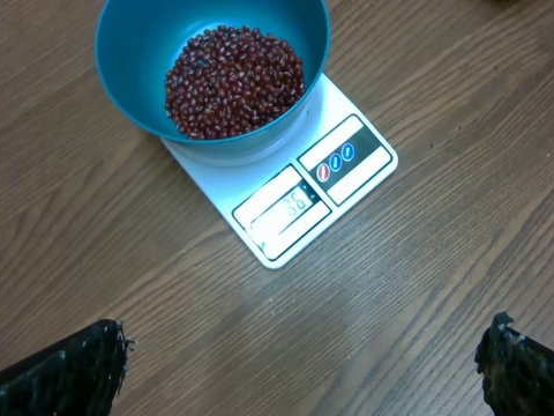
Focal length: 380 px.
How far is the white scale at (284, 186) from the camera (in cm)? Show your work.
Physical size ≈ 15.2 cm
Edges: (217, 207), (348, 99)
Size in the image = √((348 - 217)² + (207 - 99)²) = 170 px
Distance = focal length × physical size / size in the image = 380 × 15.2 / 170 = 34.0 cm
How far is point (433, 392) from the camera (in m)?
0.306
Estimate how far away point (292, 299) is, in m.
0.324
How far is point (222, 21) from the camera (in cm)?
33.7
